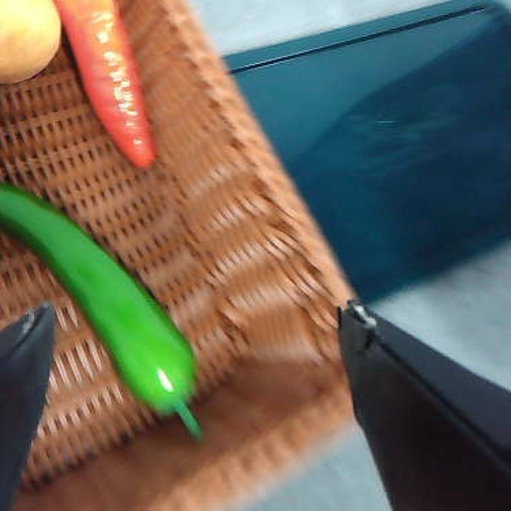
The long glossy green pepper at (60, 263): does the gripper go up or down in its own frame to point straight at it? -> Down.
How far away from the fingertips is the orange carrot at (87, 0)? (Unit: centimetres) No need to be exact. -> Roughly 22cm.
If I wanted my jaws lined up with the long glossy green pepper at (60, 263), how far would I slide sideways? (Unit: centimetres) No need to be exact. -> 6cm left.
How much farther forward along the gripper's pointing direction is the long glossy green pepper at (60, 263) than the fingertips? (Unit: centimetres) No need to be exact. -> Roughly 12cm.
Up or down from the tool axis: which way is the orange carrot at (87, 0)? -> Up.
